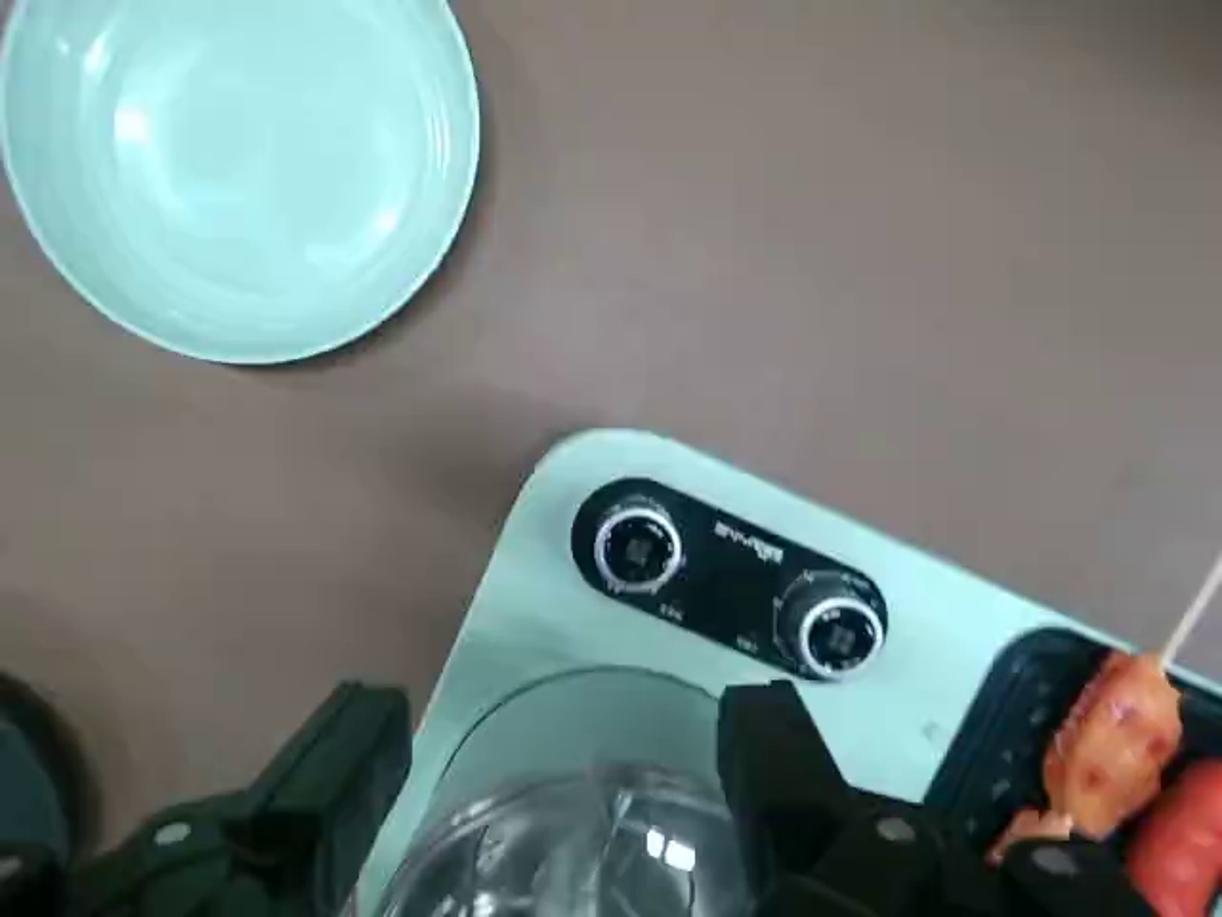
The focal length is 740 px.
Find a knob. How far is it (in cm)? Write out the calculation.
Pixel: (833, 616)
Edges: (780, 621), (885, 631)
Apparent size = √((885 − 780)² + (631 − 621)²) = 105 px
Actual size ≈ 3.9 cm
Depth = focal length × actual size ÷ apparent size = 740 × 3.9 ÷ 105 = 27.5 cm
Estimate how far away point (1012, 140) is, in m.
0.34
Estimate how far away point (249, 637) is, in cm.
35.5
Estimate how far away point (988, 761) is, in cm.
30.9
